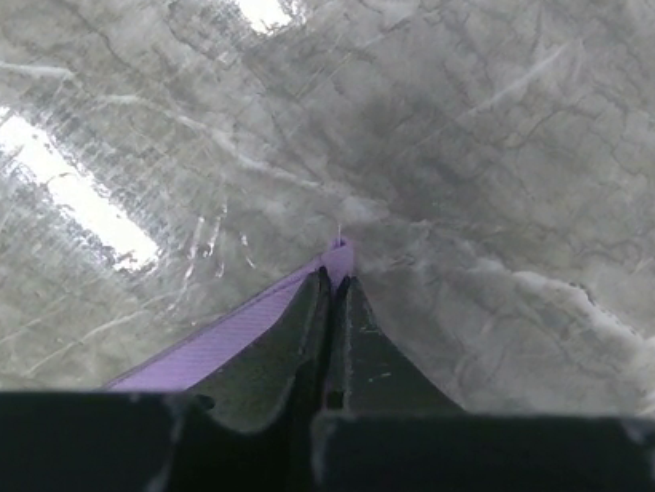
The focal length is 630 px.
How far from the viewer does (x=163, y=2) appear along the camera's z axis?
13.7 cm

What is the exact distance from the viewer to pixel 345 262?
0.154 m

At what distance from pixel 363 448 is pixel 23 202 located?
0.139 meters

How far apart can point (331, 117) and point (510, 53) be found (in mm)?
44

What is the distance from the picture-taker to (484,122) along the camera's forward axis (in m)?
0.145

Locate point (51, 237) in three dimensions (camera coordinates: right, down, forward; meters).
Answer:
(-0.065, -0.002, 0.152)

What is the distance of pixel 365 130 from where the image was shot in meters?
0.145

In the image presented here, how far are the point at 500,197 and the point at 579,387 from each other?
0.057 metres

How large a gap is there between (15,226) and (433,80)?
0.104 metres

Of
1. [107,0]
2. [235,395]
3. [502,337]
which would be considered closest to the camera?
[235,395]

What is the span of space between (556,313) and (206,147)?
0.097 metres

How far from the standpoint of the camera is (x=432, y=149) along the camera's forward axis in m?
0.146

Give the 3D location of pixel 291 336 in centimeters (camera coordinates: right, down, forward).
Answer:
(-0.6, 1.5, 10.5)

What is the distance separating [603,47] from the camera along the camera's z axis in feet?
0.459

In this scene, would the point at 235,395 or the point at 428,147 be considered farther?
the point at 428,147

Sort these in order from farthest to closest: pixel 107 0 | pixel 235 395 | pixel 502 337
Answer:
pixel 502 337, pixel 107 0, pixel 235 395

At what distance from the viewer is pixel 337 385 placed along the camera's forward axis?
0.087 meters

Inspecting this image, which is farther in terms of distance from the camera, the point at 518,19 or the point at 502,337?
the point at 502,337

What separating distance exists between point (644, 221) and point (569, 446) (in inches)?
5.43

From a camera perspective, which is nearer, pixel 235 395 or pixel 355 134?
pixel 235 395

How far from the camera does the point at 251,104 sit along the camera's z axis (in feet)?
0.471

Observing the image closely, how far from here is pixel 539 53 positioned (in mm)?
140

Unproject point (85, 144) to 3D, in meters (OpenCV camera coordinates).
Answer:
(-0.056, -0.023, 0.146)
